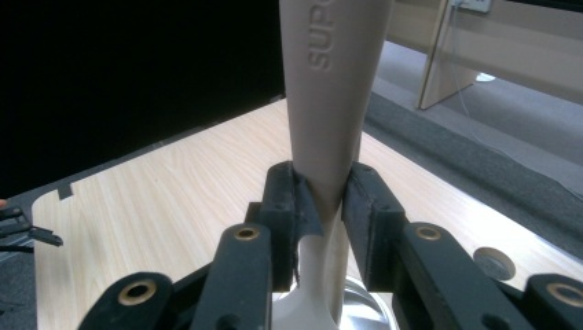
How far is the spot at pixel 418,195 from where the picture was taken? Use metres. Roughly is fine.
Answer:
0.49 m.
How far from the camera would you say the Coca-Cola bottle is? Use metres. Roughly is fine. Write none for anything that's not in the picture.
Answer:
none
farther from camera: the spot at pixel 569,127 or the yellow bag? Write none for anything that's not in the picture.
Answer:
none
